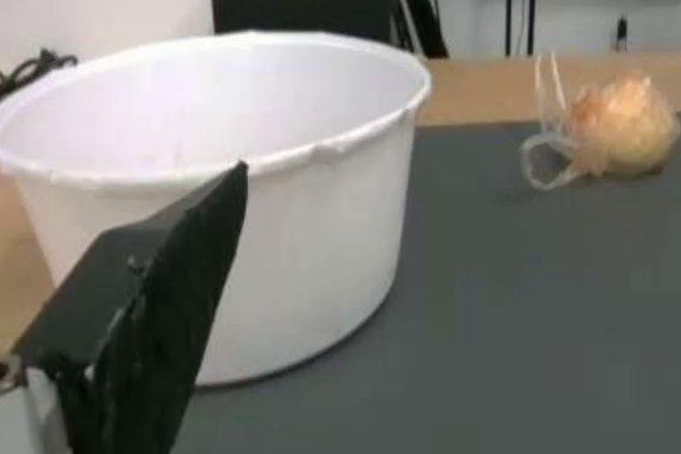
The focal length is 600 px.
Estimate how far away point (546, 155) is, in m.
0.528
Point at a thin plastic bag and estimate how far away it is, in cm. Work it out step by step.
Location: (620, 128)
Edges: (539, 119), (677, 141)
Size in pixels = √((677 − 539)² + (141 − 119)²) = 140 px
Actual size ≈ 11.8 cm
Depth = focal length × actual size ÷ size in pixels = 600 × 11.8 ÷ 140 = 50.6 cm
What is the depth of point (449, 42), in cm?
312.6
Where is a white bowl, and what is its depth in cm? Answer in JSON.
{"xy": [111, 137], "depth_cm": 37.3}
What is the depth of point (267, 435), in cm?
26.0
